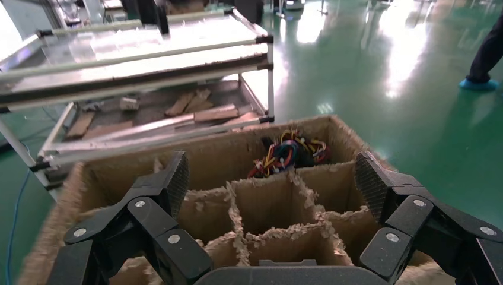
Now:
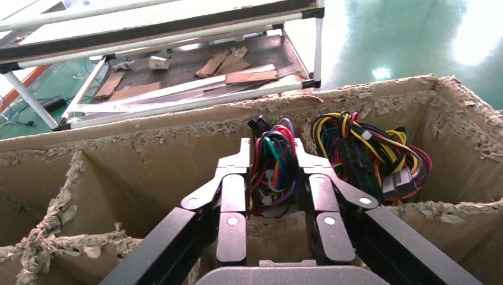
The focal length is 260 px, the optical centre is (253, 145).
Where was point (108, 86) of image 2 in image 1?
[79, 125]
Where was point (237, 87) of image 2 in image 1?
[204, 124]
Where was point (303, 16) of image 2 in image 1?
[258, 68]
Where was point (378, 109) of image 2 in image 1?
[305, 131]
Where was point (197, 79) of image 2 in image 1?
[167, 118]
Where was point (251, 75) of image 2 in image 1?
[216, 113]
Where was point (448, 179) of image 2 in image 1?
[339, 161]
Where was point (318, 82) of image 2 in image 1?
[272, 117]
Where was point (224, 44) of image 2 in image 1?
[187, 86]
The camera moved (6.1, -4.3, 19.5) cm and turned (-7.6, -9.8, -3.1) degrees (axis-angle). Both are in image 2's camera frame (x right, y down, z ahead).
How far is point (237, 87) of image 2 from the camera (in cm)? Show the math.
Match in image 1: (204, 124)
Lens distortion: small
Without the rotation = (204, 124) rotated by (7.6, 9.8, 3.1) degrees = (251, 88)
Shift in x = 251 - 237 = 14 px
Pixels from centre = 251 - 253 = -2 px
Depth = (focal length × move right - pixels from centre × move ahead) / shift = (260 × 6.1 - (-2) × 19.5) / 14 = (1586 - (-39)) / 14 = 1625 / 14 = 116.1 cm
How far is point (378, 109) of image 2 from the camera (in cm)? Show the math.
Match in image 1: (305, 131)
Lens distortion: small
Without the rotation = (305, 131) rotated by (7.6, 9.8, 3.1) degrees = (356, 99)
Shift in x = 356 - 378 = -22 px
Pixels from centre = 356 - 253 = 103 px
Depth = (focal length × move right - pixels from centre × move ahead) / shift = (260 × 6.1 - 103 × 19.5) / (-22) = (1586 - 2008.5) / (-22) = -422.5 / (-22) = 19.2 cm
